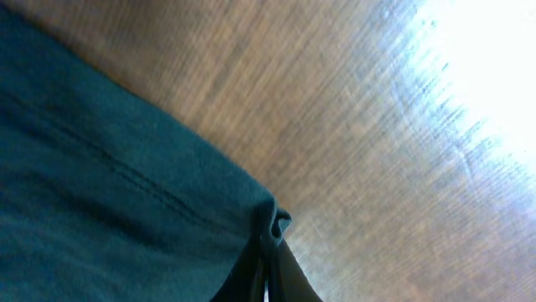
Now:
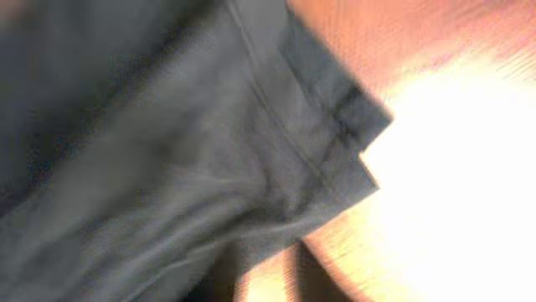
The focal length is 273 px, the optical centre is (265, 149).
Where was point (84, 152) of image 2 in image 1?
out of view
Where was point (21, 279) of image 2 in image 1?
out of view
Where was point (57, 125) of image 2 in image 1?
out of view
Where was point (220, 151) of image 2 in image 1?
out of view
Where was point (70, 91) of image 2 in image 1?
out of view
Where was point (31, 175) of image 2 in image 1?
out of view
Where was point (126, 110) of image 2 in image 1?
out of view
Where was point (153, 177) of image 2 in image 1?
out of view
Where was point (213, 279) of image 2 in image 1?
on the gripper
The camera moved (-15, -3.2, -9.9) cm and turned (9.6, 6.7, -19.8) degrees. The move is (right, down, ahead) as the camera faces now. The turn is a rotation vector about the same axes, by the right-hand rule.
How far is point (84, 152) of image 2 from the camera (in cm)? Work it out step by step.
In image 1: out of view, so can't triangulate
Depth by eye ≈ 18.9 cm
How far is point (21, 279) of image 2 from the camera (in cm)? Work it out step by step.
In image 1: out of view, so can't triangulate
Depth by eye ≈ 21.5 cm
